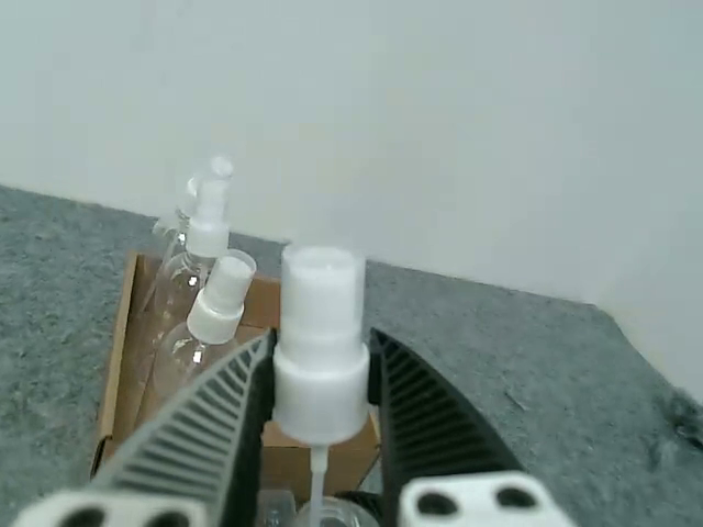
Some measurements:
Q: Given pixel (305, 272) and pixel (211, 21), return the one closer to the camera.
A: pixel (305, 272)
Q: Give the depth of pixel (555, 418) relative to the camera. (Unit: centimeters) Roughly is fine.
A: 53
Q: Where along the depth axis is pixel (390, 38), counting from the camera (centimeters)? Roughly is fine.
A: 54
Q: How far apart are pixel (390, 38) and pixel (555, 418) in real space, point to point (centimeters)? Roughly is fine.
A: 44
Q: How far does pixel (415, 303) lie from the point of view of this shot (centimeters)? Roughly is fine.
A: 61
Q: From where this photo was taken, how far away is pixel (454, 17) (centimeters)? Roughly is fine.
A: 54
